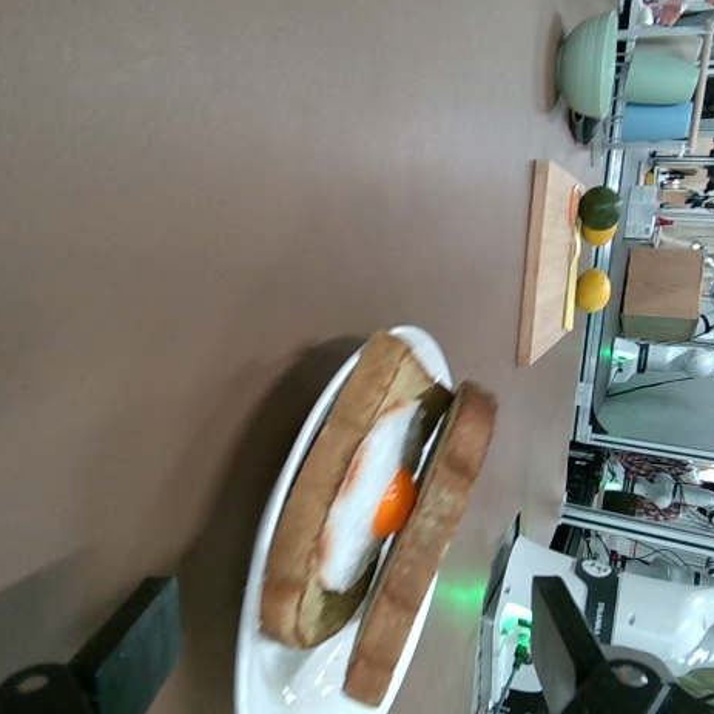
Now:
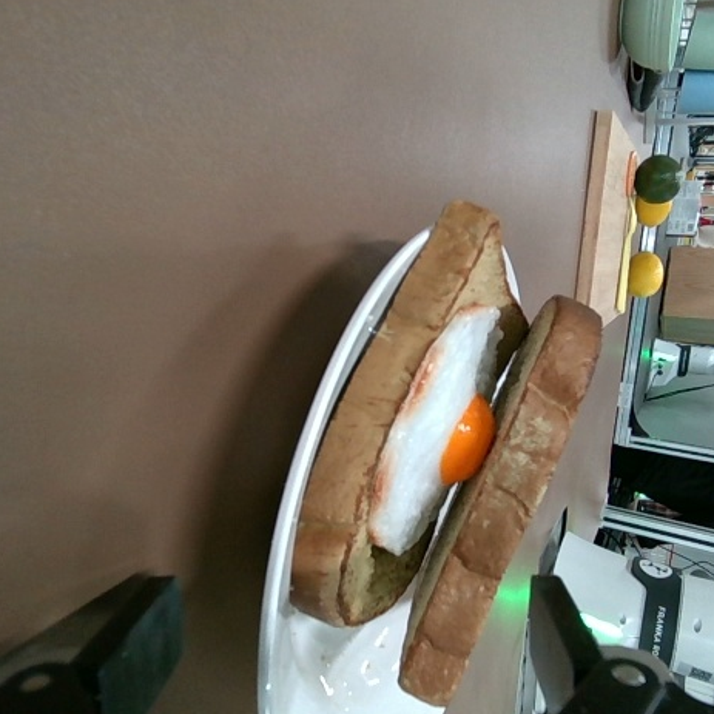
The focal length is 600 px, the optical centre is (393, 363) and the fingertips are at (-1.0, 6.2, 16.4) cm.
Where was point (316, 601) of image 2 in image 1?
[278, 634]
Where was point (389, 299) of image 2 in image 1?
[329, 409]
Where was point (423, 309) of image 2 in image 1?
[355, 414]
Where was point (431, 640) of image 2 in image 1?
[366, 658]
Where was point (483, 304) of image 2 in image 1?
[403, 402]
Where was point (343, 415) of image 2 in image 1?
[296, 495]
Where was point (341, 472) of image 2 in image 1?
[295, 539]
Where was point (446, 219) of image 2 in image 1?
[370, 346]
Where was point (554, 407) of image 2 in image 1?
[457, 482]
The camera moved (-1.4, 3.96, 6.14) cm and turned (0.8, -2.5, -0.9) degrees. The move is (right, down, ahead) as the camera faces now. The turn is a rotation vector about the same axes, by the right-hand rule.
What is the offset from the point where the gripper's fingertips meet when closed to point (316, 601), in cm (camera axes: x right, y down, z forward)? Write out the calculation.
In image 1: (278, 634)
Lens distortion: small
With the camera's turn undone = (278, 634) rotated by (-0.8, 2.5, 0.9) degrees = (300, 640)
Disparity in y = 640 − 601 = 39 px
Pixels from centre = 640 − 363 = 277 px
Depth = (focal length × move down − pixels from centre × move ahead) / disparity = (600 × 3.96 − 277 × 6.14) / 39 = (2376 − 1700.78) / 39 = 675.22 / 39 = 17.3 cm
Right of the camera = (x − centre x) × depth / focal length = (316 − 393) × 17.3 / 600 = -2.2 cm
Down from the camera = (y − centre y) × depth / focal length = (601 − 363) × 17.3 / 600 = 6.9 cm
From the fingertips = (right, down, depth) − fingertips = (-2.2, 6.9, 17.3) − (-1.0, 6.2, 16.4) = (-1.2, 0.7, 0.9) cm
Between the fingers? maybe
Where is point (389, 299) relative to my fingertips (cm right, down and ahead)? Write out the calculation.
In image 1: (329, 409)
Lens distortion: small
With the camera's turn undone = (329, 409) rotated by (-0.8, 2.5, 0.9) degrees = (355, 416)
Disparity in y = 416 − 299 = 117 px
Pixels from centre = 416 − 363 = 53 px
Depth = (focal length × move down − pixels from centre × move ahead) / disparity = (600 × 3.96 − 53 × 6.14) / 117 = (2376 − 325.42) / 117 = 2050.58 / 117 = 17.5 cm
Right of the camera = (x − centre x) × depth / focal length = (389 − 393) × 17.5 / 600 = -0.1 cm
Down from the camera = (y − centre y) × depth / focal length = (299 − 363) × 17.5 / 600 = -1.9 cm
From the fingertips = (right, down, depth) − fingertips = (-0.1, -1.9, 17.5) − (-1.0, 6.2, 16.4) = (0.9, -8.1, 1.1) cm
Between the fingers? no
